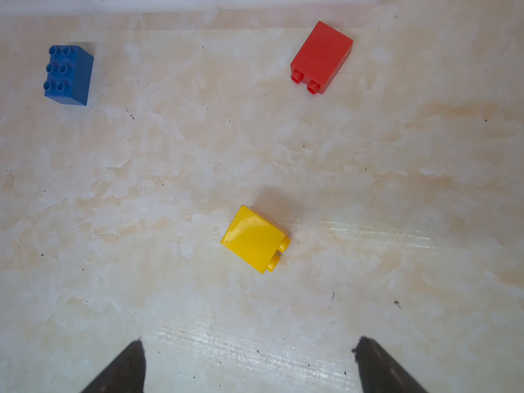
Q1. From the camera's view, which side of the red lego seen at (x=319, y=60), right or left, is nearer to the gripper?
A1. left

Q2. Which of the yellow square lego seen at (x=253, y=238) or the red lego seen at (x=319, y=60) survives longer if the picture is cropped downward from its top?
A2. the yellow square lego

